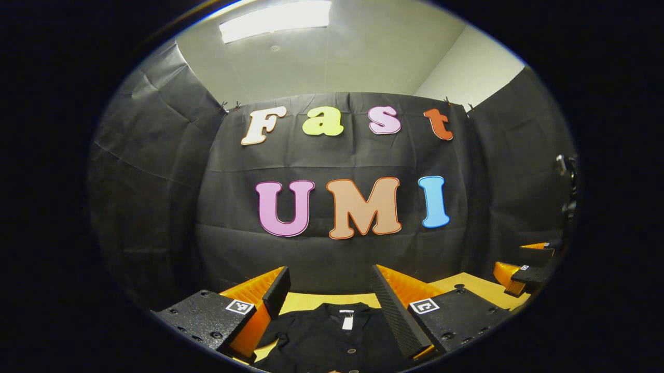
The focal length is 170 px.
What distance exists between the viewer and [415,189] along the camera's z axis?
2.282 ft

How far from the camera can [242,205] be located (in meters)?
0.746

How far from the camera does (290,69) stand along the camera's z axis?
1.508 meters

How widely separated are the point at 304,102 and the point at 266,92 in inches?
61.92

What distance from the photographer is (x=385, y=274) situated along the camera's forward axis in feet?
0.384

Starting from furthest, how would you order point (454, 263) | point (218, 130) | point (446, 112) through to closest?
point (218, 130) > point (446, 112) > point (454, 263)

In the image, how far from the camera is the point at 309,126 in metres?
0.843

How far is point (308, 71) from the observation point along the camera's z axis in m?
1.570

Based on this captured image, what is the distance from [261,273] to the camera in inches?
25.33

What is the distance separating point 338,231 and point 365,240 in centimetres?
12.5

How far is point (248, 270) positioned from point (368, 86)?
257.1cm

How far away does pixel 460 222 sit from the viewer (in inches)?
22.52

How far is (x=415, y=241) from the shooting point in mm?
645

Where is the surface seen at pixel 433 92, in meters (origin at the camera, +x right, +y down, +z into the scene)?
(1.222, -1.298, 1.356)

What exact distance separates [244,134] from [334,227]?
0.817m

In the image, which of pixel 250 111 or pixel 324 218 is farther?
pixel 250 111

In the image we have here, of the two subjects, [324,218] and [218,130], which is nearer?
[324,218]

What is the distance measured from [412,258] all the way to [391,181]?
42.3cm

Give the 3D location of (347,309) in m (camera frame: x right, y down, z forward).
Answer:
(0.058, 0.518, 0.454)

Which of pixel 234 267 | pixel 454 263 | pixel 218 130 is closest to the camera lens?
pixel 454 263

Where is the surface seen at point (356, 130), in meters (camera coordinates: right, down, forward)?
(0.131, -0.345, 0.812)

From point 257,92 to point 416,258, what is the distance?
275.2 cm

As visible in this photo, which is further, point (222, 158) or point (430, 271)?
point (222, 158)
